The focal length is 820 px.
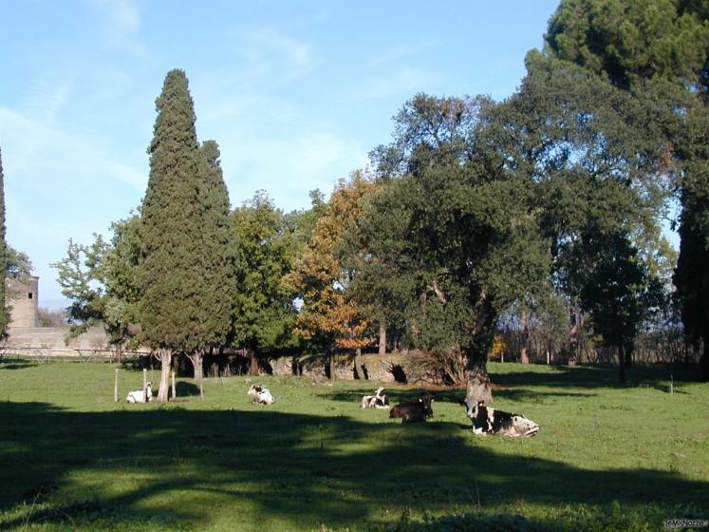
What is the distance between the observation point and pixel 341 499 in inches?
513

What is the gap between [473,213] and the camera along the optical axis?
30.2 metres

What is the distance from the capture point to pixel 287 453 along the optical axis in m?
18.4

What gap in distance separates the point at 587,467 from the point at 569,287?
57.0ft

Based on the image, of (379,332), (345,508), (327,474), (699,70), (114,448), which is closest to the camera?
(345,508)

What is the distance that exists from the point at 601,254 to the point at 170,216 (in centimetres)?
1834

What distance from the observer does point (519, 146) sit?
31484 millimetres

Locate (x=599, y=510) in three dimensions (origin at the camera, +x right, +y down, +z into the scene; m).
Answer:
(3.29, 3.28, 10.98)

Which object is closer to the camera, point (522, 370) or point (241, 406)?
point (241, 406)

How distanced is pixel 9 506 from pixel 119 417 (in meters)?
14.7

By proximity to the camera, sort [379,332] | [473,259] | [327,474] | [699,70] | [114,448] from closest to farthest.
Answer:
[327,474] → [114,448] → [473,259] → [699,70] → [379,332]

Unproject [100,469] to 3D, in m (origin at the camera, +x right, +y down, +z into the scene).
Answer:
(-4.85, 3.88, 15.58)

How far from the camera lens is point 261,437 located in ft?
69.1

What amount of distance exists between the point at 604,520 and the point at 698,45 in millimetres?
40398

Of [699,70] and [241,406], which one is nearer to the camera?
[241,406]

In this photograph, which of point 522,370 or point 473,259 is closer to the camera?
point 473,259

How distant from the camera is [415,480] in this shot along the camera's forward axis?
15.2 metres

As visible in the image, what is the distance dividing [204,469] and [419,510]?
5.39 meters

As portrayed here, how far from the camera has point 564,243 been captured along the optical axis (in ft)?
109

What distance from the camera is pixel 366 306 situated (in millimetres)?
39312

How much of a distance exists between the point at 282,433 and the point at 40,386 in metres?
29.4

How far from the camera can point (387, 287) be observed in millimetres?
32812

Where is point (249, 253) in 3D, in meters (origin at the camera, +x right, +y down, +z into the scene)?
(-8.23, -1.00, 63.84)
